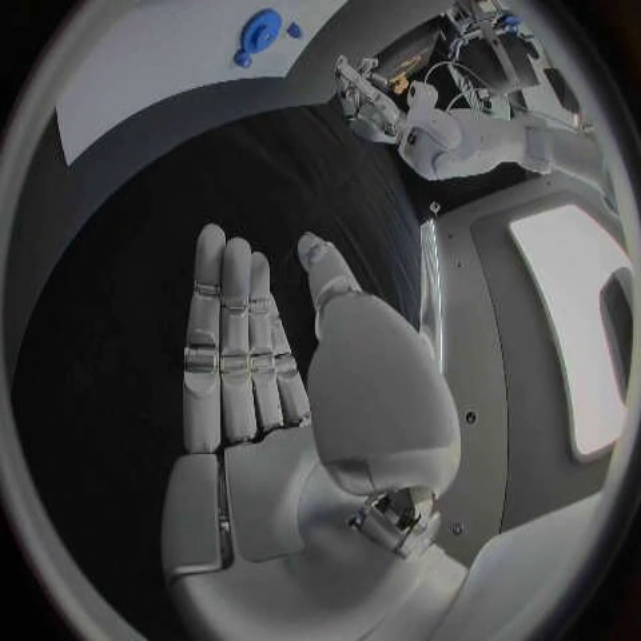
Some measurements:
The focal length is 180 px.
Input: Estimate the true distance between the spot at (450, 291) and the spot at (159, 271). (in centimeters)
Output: 220.0 centimeters.
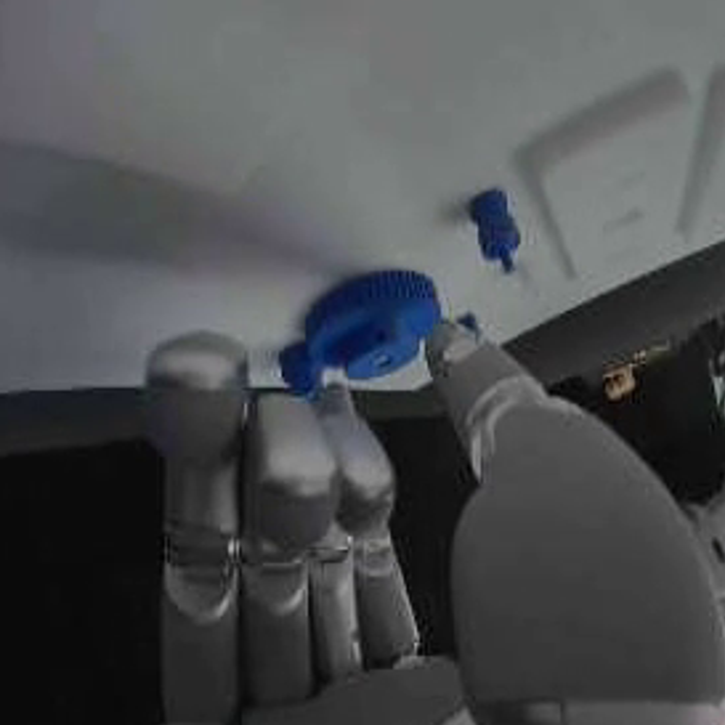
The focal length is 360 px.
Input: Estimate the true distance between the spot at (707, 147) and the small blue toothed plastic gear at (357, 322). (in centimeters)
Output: 14.3 centimeters.
